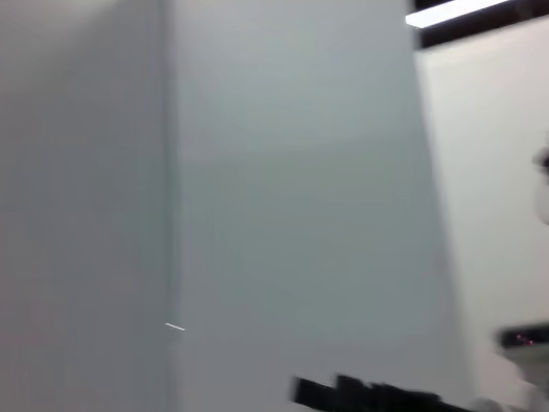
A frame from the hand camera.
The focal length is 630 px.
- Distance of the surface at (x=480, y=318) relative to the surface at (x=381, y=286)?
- 1.315 meters
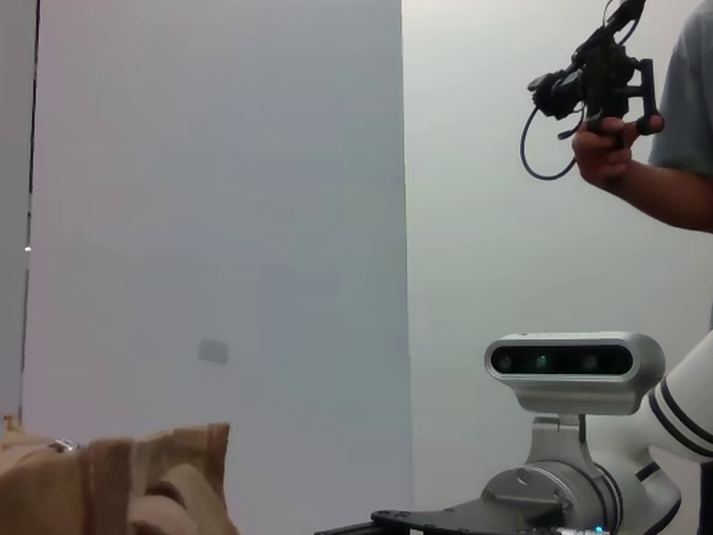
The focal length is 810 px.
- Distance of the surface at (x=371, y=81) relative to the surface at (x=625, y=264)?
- 2.128 meters
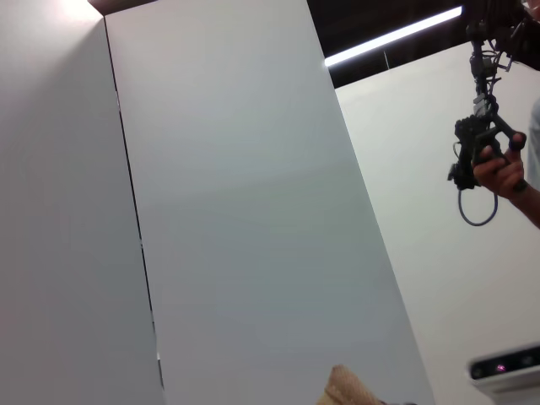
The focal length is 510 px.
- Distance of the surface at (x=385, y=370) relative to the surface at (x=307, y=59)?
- 0.566 meters
